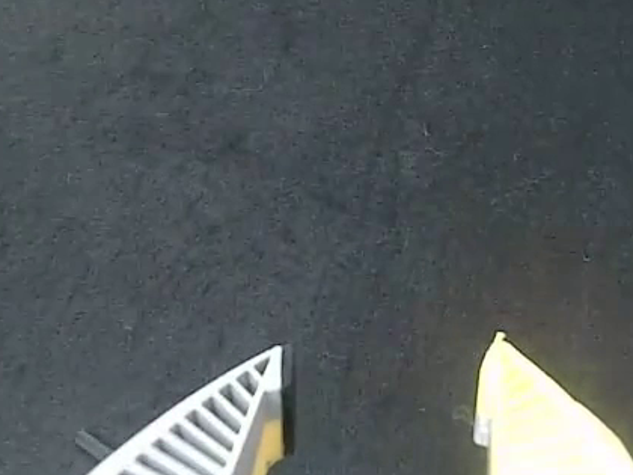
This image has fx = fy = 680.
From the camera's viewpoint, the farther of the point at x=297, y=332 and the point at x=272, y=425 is the point at x=297, y=332.
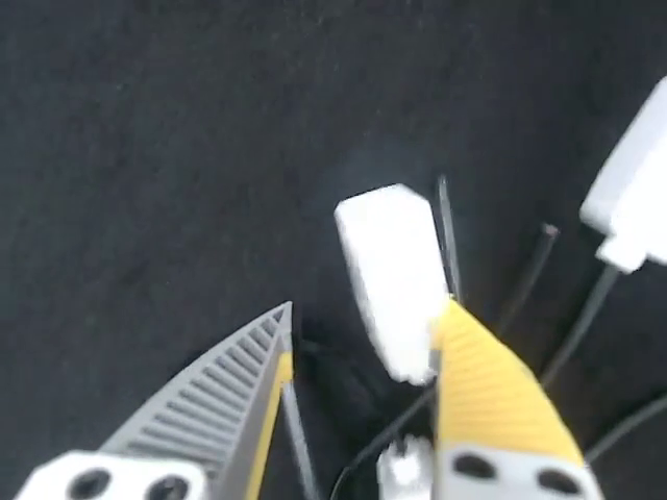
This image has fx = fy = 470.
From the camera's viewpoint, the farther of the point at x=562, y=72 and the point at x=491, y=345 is the point at x=562, y=72.
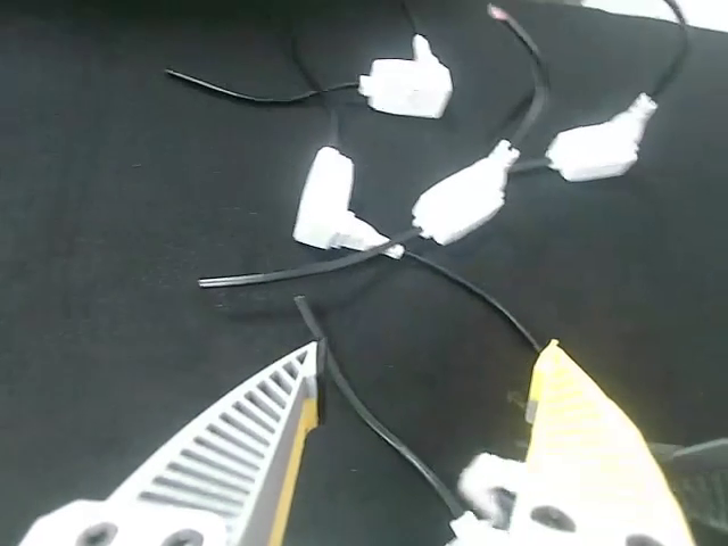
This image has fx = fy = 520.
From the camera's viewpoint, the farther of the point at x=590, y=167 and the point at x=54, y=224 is the point at x=590, y=167.
